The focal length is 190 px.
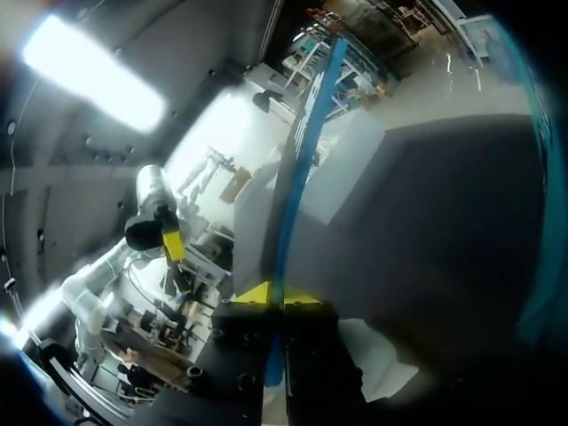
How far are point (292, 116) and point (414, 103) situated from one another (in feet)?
11.115

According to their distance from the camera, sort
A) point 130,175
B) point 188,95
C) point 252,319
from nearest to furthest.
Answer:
point 252,319 < point 130,175 < point 188,95

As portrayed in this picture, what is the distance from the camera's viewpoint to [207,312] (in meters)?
2.809

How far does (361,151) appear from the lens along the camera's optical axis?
15.24 inches

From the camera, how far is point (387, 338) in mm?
150

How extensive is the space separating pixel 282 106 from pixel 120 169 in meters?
4.103

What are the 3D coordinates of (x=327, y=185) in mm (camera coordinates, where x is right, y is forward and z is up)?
(105, 385, 62)

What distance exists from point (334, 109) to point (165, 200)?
472.7 centimetres

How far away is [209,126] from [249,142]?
3.700ft

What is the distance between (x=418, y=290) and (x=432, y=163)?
0.673 feet

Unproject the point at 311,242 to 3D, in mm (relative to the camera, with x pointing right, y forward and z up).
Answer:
(76, 416, -62)

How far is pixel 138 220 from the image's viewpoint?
268mm

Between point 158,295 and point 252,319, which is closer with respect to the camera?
point 252,319

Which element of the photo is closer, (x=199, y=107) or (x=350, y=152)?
(x=350, y=152)

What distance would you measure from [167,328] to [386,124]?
5915mm

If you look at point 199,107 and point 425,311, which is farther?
point 199,107

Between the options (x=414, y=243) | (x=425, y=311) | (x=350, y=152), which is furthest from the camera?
(x=350, y=152)

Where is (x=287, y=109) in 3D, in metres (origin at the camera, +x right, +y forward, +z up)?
(0.256, 4.336, 2.751)

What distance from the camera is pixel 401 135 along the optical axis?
330mm

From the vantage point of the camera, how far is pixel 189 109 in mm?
3787

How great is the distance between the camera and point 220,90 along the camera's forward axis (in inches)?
154.59

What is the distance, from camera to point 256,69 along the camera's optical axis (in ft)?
13.200

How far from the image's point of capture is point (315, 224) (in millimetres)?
450
